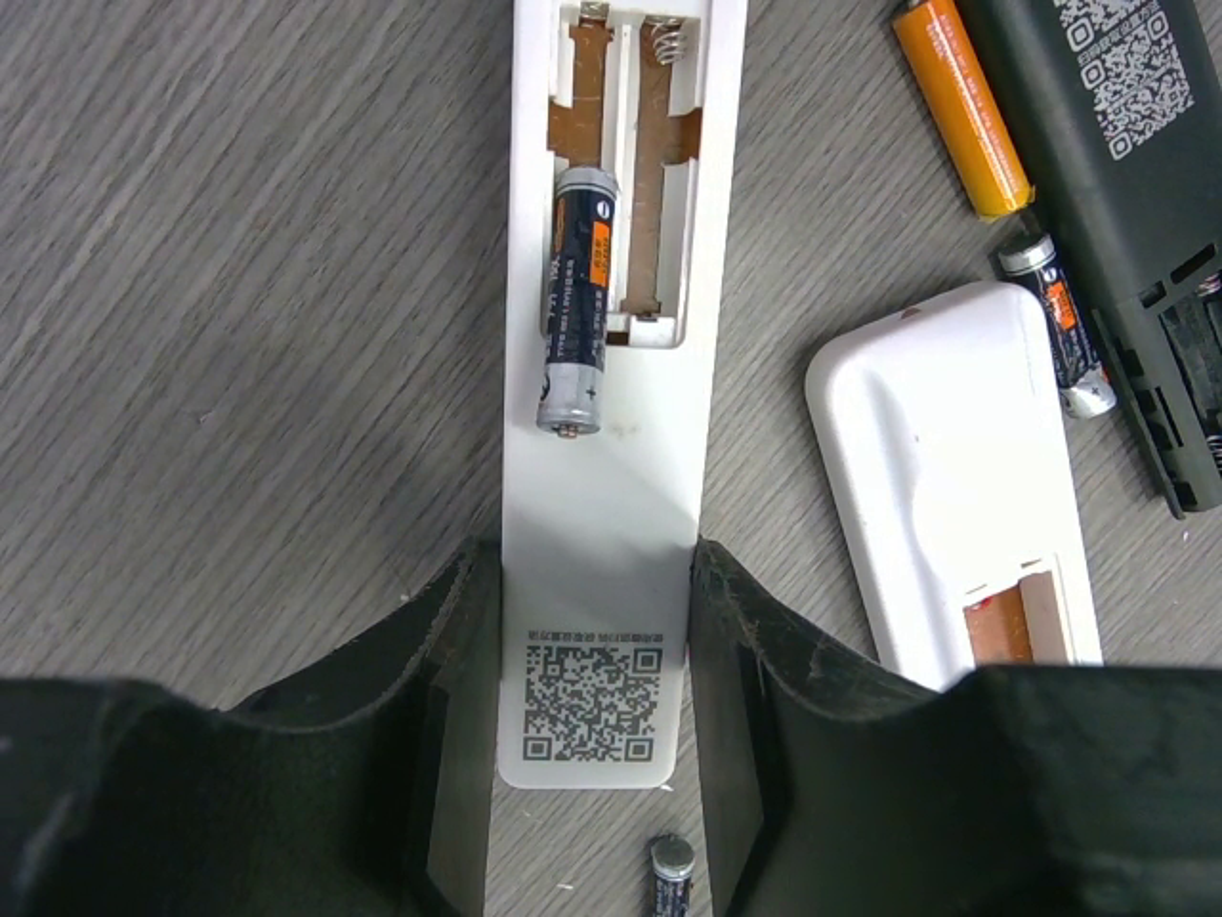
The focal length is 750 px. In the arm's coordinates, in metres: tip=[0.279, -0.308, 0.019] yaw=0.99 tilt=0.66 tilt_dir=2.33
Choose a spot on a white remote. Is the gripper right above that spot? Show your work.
White remote: at (611, 478)
Spot straight below the gripper: (595, 554)
Gap right in the image ≈ 0.000 m
Gap up in the image ≈ 0.020 m
Image right, in the arm's axes = (cos(yaw), sin(yaw)) = (cos(0.99), sin(0.99)) = (0.549, 0.836)
Image up, in the arm's axes = (-sin(yaw), cos(yaw)) = (-0.836, 0.549)
Move = gap right × image right + gap up × image up = 0.000 × (0.549, 0.836) + 0.020 × (-0.836, 0.549) = (-0.017, 0.011) m
Target = tip + move = (0.279, -0.308) + (-0.017, 0.011) = (0.262, -0.297) m
Distance to move = √((-0.017)² + 0.011²) = 0.02025 m
Lined up (within 0.02 m)? 0.02025 ≥ 0.02, so no
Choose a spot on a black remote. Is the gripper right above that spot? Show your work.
Black remote: at (1144, 191)
Spot straight below the gripper: (595, 554)
Gap right in the image ≈ 0.106 m
Gap up in the image ≈ 0.071 m
Image right, in the arm's axes = (cos(yaw), sin(yaw)) = (cos(0.99), sin(0.99)) = (0.549, 0.836)
Image up, in the arm's axes = (-sin(yaw), cos(yaw)) = (-0.836, 0.549)
Move = gap right × image right + gap up × image up = 0.106 × (0.549, 0.836) + 0.071 × (-0.836, 0.549) = (-0.001, 0.128) m
Target = tip + move = (0.279, -0.308) + (-0.001, 0.128) = (0.278, -0.180) m
Distance to move = √((-0.001)² + 0.128²) = 0.128 m
Lined up (within 0.02 m)? 0.128 ≥ 0.02, so no
